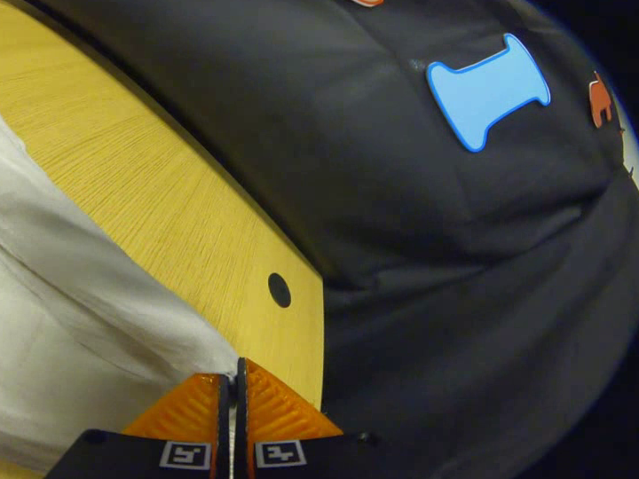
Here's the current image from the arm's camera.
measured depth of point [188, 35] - 22.7cm
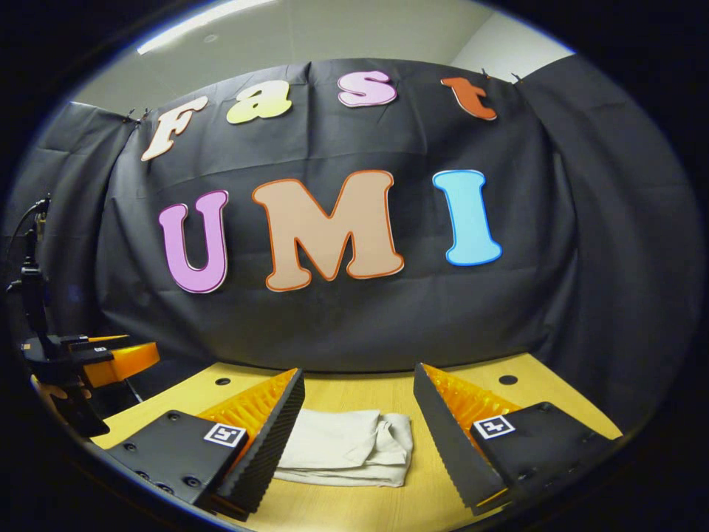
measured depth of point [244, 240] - 56.0cm
